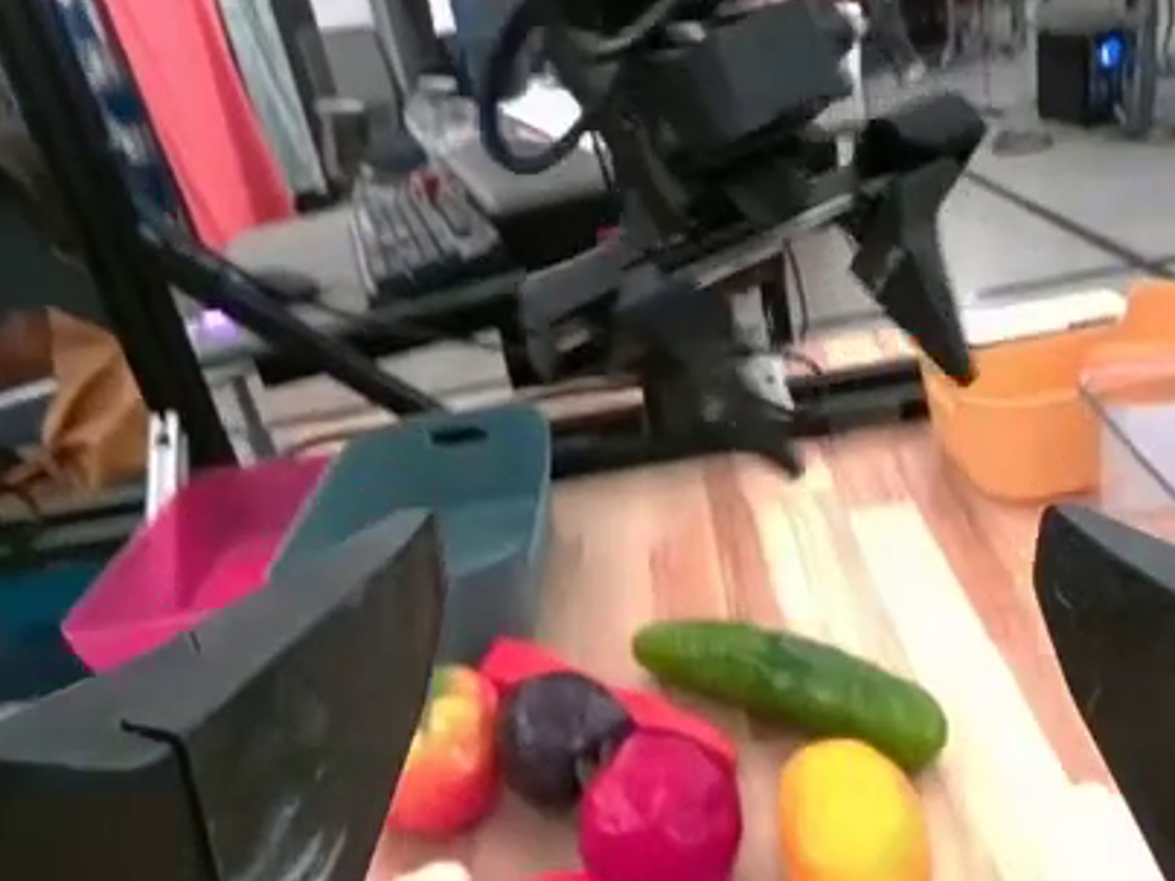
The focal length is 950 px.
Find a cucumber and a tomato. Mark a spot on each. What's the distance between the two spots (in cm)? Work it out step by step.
Cucumber: pixel (769, 673), depth ≈ 45.1 cm
Tomato: pixel (446, 780), depth ≈ 41.1 cm
Offset across the image ≈ 15.0 cm
Depth offset = 45.1 - 41.1 = 4.0 cm
Straight-line distance = sqrt(offset across the image^2 + depth offset^2) = sqrt(15.0^2 + 4.0^2) = 15.5 cm
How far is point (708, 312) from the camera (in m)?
0.323
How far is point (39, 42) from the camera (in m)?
0.568
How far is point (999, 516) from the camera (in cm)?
58.9
